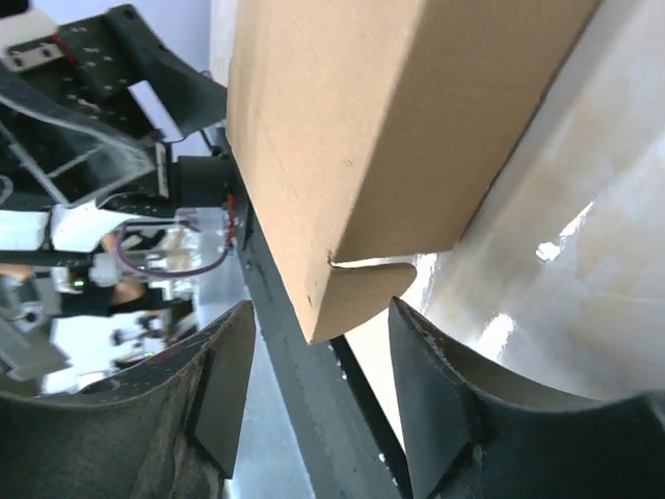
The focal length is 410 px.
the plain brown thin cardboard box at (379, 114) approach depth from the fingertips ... 1.3 cm
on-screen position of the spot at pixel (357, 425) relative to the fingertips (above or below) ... Below
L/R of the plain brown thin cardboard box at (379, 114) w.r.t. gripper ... Right
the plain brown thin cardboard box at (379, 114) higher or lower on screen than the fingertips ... Higher
